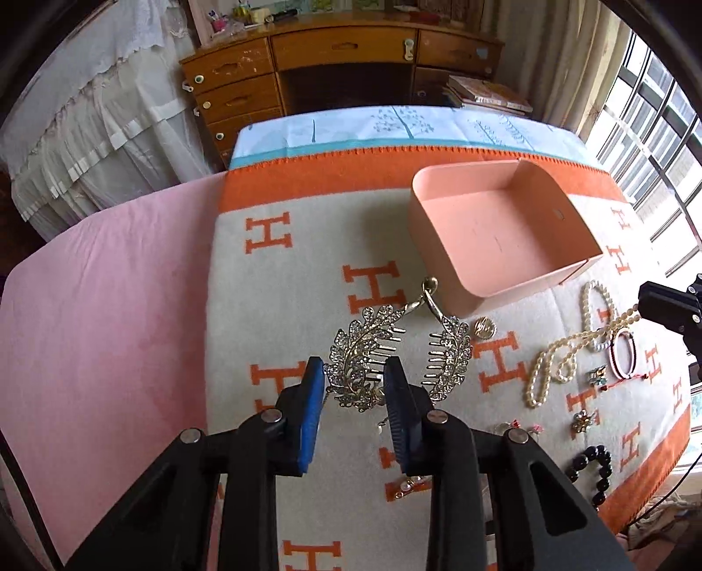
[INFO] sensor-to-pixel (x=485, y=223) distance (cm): 23
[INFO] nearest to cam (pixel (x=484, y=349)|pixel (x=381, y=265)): pixel (x=484, y=349)
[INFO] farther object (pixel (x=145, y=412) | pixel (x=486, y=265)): pixel (x=145, y=412)
